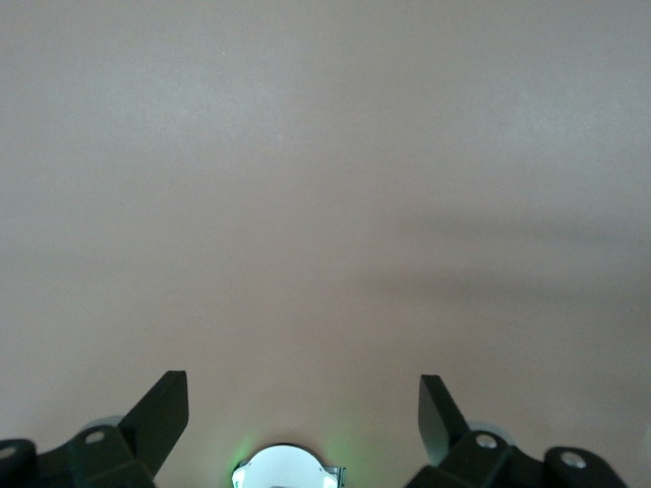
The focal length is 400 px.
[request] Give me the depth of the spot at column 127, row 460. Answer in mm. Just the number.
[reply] 90
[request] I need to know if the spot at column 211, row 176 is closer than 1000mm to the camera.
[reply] yep
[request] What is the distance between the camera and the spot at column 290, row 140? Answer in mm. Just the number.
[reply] 574
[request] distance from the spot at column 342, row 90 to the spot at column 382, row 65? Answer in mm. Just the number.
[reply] 66
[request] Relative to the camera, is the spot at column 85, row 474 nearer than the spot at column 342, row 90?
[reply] yep
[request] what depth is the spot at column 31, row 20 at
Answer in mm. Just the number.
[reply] 542
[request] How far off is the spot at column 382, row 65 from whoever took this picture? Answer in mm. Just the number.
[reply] 548
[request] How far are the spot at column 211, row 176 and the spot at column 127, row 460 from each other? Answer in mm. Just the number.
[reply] 537
